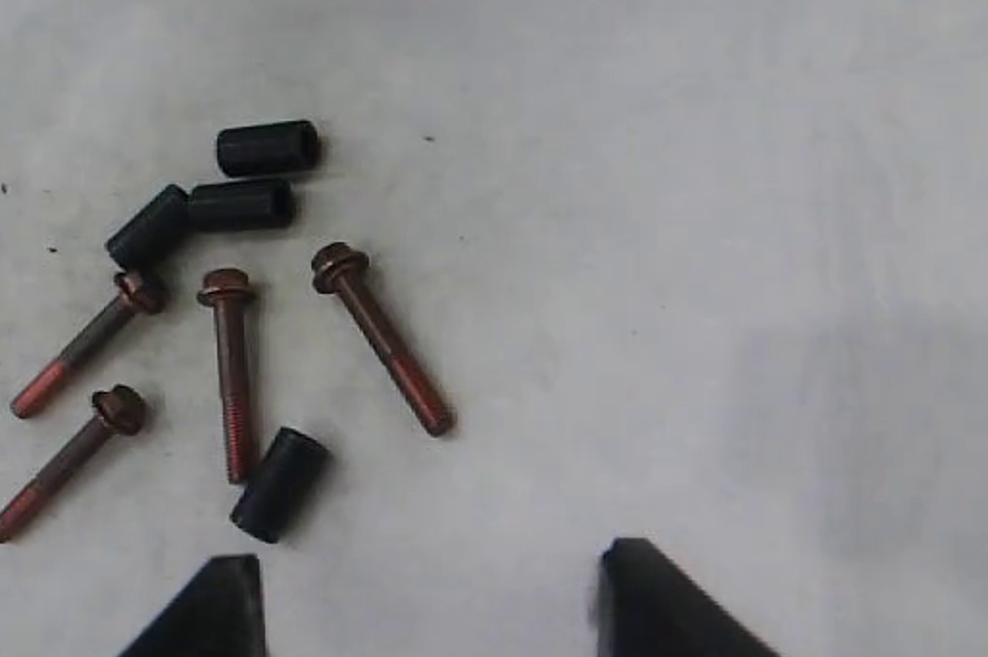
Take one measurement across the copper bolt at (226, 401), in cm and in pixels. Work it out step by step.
True span ~ 7.0 cm
Edges: (226, 269), (226, 477)
Apparent span = 477 - 269 = 208 px
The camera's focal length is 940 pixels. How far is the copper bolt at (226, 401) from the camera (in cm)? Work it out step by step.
Depth = focal length * true span / apparent span = 940 * 7.0 / 208 = 31.6 cm
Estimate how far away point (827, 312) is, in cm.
26.3
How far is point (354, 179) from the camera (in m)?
0.327
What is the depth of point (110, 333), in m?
0.340
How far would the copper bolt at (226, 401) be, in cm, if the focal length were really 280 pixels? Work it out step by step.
Depth = focal length * true span / apparent span = 280 * 7.0 / 208 = 9.4 cm
